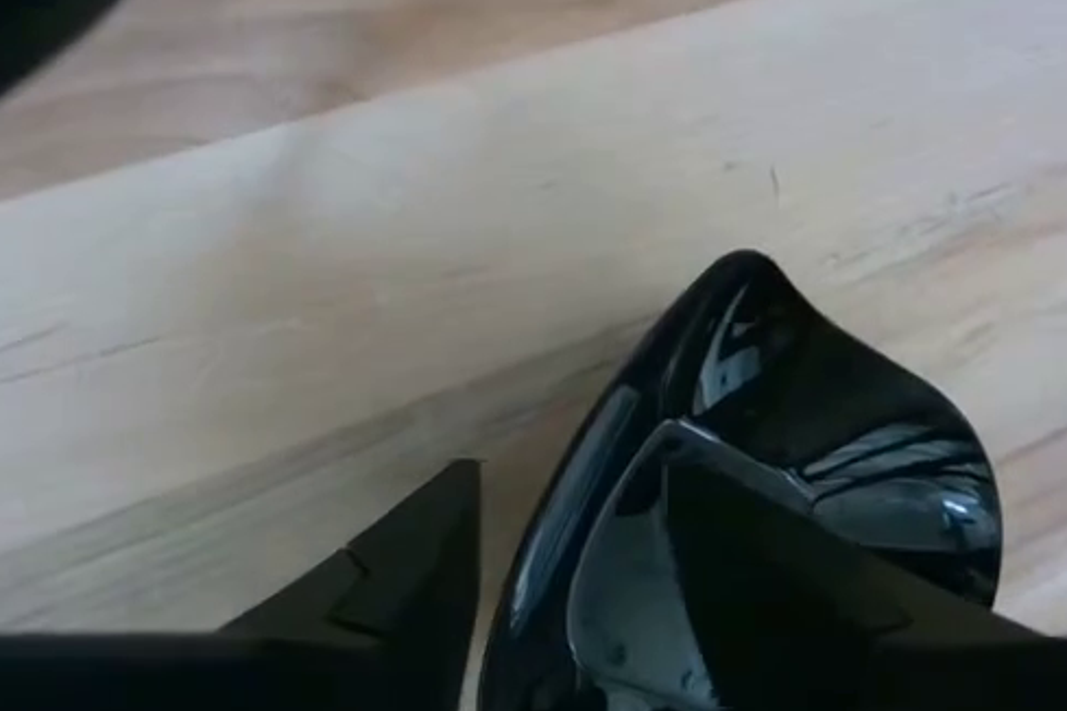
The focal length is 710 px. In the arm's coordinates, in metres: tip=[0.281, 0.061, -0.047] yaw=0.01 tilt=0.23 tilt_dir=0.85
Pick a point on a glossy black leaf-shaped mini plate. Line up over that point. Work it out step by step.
Glossy black leaf-shaped mini plate: pixel (773, 413)
Spot straight below the gripper: (580, 496)
Error right in the picture ≈ 0.024 m
Error up in the picture ≈ 0.015 m
Picture right, in the arm's axes = (cos(yaw), sin(yaw)) = (cos(0.01), sin(0.01)) = (1.000, 0.010)
Picture up, in the arm's axes = (-sin(yaw), cos(yaw)) = (-0.010, 1.000)
Move = error right · picture right + error up · picture up = 0.024 · (1.000, 0.010) + 0.015 · (-0.010, 1.000) = (0.024, 0.015) m
New position = tip + move = (0.281, 0.061) + (0.024, 0.015) = (0.305, 0.076) m
Distance to move = √(0.024² + 0.015²) = 0.028 m
Lined up to begin with (within 0.02 m)? 0.028 ≥ 0.02, so no
